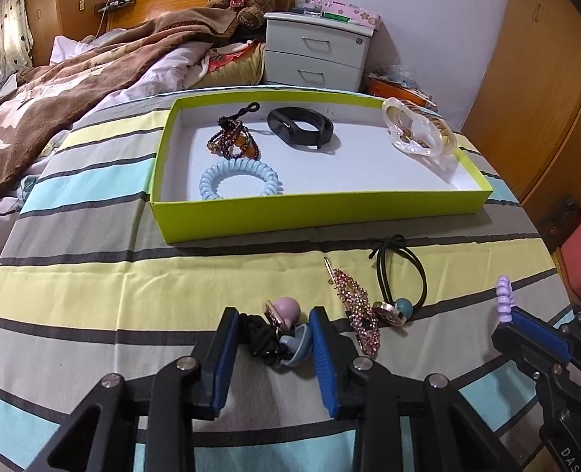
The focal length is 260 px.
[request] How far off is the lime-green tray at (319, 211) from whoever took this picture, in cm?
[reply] 15.1 cm
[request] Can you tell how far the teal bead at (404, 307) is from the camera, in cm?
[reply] 12.8 cm
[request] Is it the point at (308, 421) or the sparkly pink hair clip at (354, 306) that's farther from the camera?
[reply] The sparkly pink hair clip at (354, 306)
